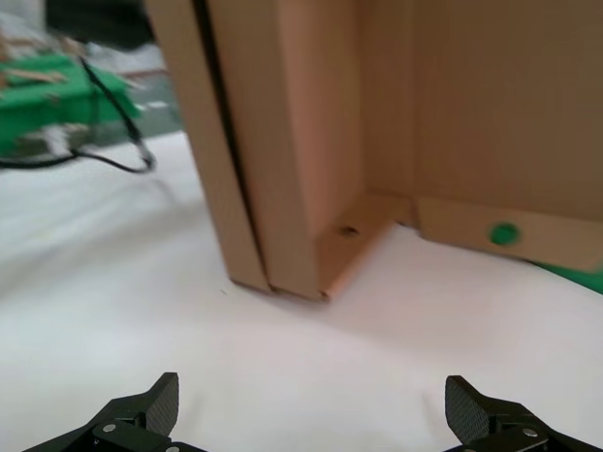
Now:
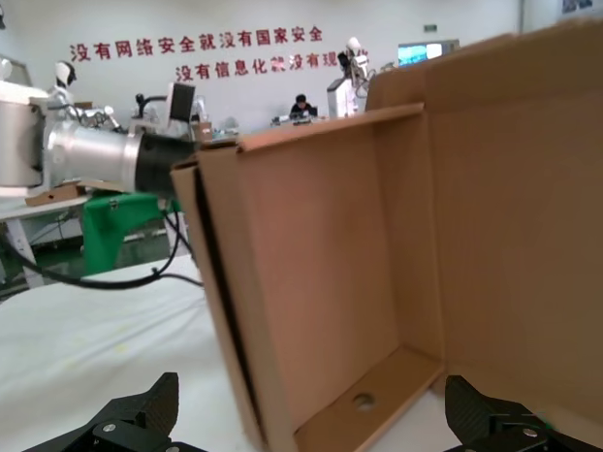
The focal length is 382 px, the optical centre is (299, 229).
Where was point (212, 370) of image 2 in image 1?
[172, 237]
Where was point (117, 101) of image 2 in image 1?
out of view
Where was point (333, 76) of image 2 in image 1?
out of view
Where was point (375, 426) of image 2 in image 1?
[365, 249]
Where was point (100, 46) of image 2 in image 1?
out of view
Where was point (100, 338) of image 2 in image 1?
[13, 229]
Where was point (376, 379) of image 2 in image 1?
[352, 218]
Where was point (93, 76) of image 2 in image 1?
out of view
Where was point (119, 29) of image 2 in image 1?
out of view
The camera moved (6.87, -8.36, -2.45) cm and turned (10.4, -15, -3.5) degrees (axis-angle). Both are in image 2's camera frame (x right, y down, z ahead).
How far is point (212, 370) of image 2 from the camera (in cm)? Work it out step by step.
Match in image 1: (172, 237)
Lens distortion: small
With the camera's turn undone = (172, 237) rotated by (-10.4, 15, 3.5) degrees = (273, 301)
Shift in y = 301 - 370 = -69 px
Pixels from centre = 301 - 229 = 72 px
Depth = (focal length * move down - pixels from centre * move ahead) / shift = (382 * (-8.36) - 72 * (-2.45)) / (-69) = (-3193.52 - (-176.4)) / (-69) = -3017.12 / (-69) = 43.7 cm
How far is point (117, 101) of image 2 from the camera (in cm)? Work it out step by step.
Match in image 1: out of view, so can't triangulate
Depth ~ 539.9 cm
